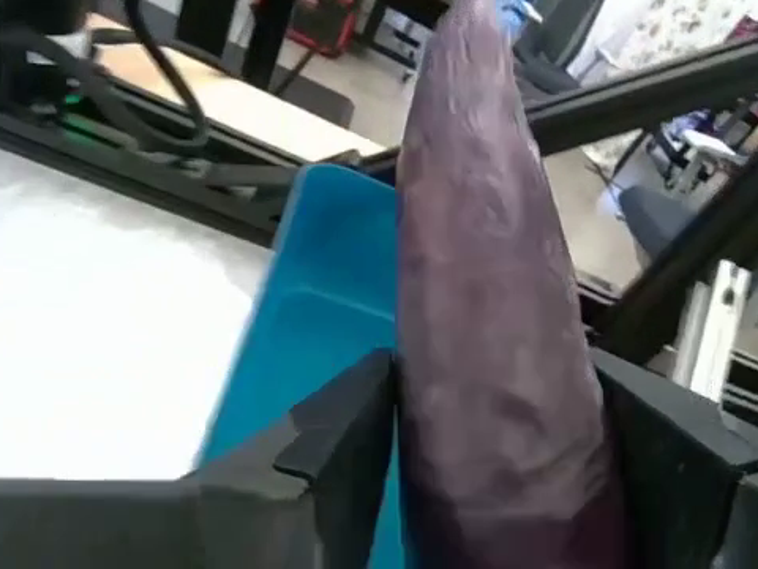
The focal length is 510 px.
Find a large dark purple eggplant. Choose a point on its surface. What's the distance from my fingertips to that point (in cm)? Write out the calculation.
Where the fingertips would meet: at (484, 379), depth ≈ 11.0 cm
Large dark purple eggplant: at (512, 490), depth ≈ 7.8 cm
Forward = object depth − fingertip depth = 7.8 − 11.0 = -3.2 cm
Right of the fingertips ≈ 0.1 cm
Down from the fingertips ≈ 1.1 cm
Straight-line distance = √(forward² + right² + down²) = √((-3.2)² + 0.1² + 1.1²) = 3.4 cm
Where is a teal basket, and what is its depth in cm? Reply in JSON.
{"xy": [326, 302], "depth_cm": 25.6}
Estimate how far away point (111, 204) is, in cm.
23.8
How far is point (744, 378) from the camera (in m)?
0.39
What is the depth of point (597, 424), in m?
0.08
